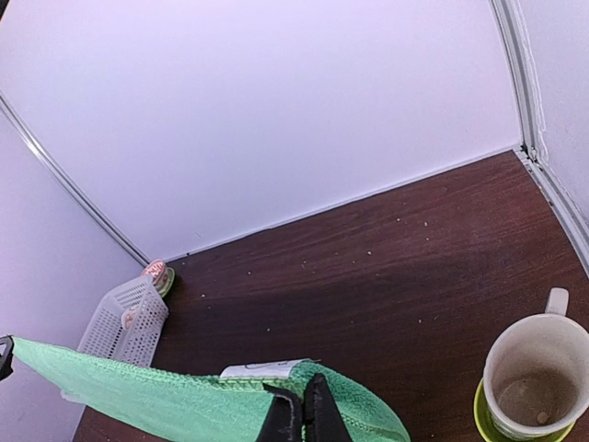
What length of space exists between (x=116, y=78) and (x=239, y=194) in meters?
0.42

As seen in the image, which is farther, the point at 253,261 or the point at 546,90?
the point at 253,261

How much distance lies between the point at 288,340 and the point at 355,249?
204mm

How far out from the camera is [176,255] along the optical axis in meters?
0.97

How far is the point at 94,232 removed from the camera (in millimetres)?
895

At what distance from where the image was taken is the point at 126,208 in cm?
87.2

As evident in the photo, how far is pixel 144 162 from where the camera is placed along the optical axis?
0.74m

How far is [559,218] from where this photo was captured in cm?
36.7

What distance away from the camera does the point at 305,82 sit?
0.55 metres

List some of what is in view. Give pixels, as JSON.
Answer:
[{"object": "white label", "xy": [262, 371]}, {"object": "green towel", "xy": [139, 397]}]

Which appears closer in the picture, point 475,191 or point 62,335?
point 475,191

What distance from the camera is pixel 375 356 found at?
39.2 cm

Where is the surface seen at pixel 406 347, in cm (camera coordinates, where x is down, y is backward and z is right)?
(17.2, -37.9, 14.4)

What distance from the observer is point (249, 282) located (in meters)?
0.66

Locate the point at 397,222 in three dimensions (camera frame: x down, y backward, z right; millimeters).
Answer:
(6, -558, 181)

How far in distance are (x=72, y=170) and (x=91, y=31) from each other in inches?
18.77

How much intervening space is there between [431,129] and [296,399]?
59.2 cm

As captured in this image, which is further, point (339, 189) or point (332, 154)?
point (339, 189)
